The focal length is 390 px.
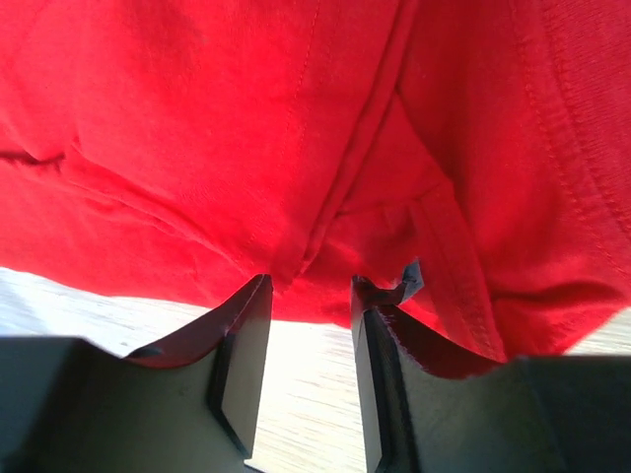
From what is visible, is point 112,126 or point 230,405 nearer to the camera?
point 230,405

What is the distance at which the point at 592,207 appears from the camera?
0.107 meters

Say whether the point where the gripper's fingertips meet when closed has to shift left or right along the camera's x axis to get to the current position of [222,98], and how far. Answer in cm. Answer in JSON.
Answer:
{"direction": "left", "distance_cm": 3.0}

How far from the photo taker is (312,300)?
17.5 cm

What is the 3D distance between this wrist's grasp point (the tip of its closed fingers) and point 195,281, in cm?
7.9

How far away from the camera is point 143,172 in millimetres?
166

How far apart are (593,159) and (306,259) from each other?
0.102 metres

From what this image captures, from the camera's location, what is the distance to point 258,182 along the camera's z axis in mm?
149

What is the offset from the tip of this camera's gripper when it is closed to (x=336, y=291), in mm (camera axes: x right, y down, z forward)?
(11, 6, 19)

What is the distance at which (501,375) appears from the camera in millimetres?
37

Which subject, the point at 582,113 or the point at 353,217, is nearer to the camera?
the point at 582,113

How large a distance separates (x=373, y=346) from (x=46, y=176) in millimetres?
201

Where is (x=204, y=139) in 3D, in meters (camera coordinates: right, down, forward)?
(-0.042, -0.036, 0.145)

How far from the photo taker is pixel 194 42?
12.1 cm

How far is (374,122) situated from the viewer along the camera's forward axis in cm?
11.7

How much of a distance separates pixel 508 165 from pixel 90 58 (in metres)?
0.143

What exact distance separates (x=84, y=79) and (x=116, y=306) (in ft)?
0.748

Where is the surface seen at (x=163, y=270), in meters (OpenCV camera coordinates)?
(-0.083, 0.018, 0.207)

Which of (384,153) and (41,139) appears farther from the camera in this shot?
(41,139)

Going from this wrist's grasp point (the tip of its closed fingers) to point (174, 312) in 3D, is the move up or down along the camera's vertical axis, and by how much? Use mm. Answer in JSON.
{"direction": "down", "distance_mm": 37}

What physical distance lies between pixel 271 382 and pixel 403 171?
208 millimetres

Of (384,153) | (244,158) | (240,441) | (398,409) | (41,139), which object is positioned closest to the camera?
(398,409)

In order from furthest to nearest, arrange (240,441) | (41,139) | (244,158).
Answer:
(41,139) → (244,158) → (240,441)

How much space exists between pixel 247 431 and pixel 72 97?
0.158 meters

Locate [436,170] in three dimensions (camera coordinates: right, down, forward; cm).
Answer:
(3.7, -2.0, 11.8)

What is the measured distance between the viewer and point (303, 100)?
0.122 metres

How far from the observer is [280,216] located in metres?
0.152
